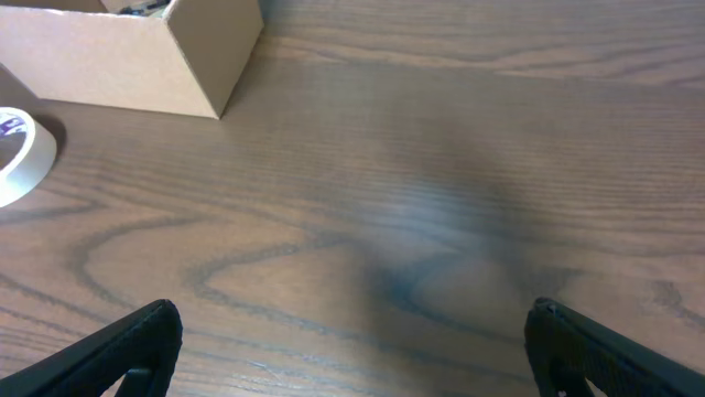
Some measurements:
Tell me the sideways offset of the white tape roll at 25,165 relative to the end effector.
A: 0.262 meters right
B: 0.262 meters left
B
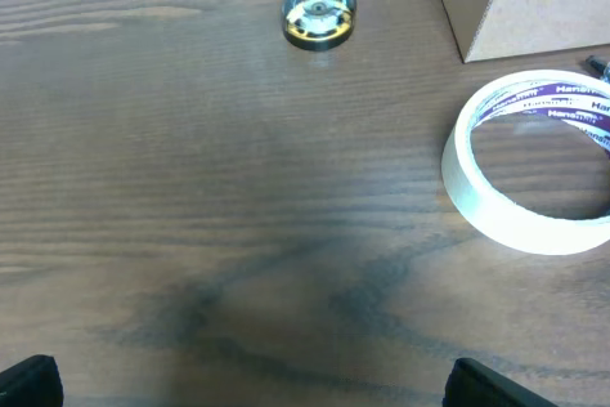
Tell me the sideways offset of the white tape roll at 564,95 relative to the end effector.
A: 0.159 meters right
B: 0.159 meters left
A
